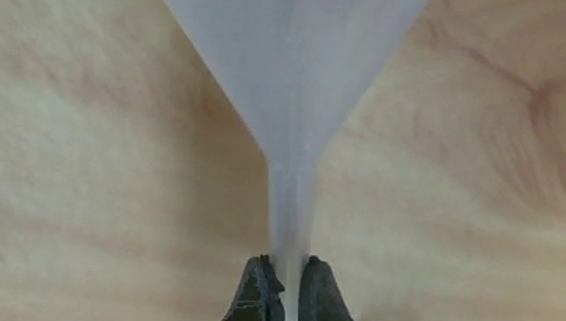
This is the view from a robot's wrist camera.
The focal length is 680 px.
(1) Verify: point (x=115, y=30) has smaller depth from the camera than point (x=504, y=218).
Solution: Yes.
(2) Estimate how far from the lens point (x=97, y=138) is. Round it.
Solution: Close to 15 cm.
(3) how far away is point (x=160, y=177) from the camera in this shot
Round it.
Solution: 15 cm or so.
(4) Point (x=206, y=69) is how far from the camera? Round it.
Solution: I'd say 14 cm.
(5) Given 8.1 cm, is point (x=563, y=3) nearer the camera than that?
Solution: No.
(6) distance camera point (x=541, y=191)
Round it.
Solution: I'd estimate 16 cm.
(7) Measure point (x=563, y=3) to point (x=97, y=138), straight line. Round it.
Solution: It's about 10 cm.
